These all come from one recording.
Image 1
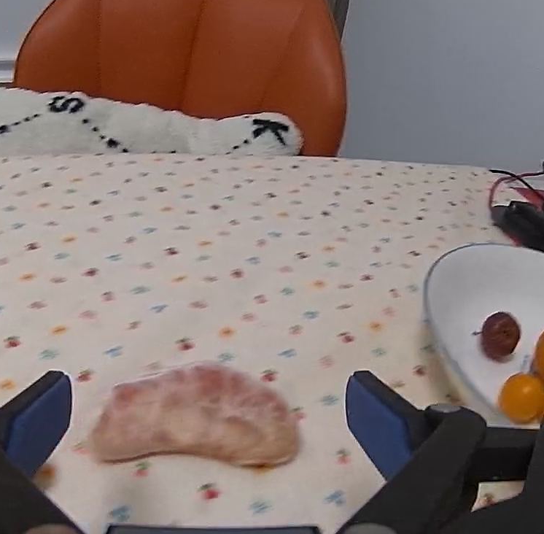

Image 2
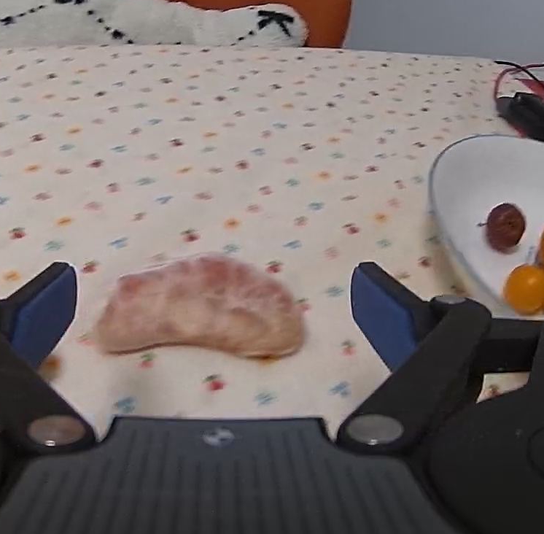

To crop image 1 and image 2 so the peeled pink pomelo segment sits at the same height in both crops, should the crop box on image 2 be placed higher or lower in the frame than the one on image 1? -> Higher
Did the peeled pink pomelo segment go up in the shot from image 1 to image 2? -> Yes
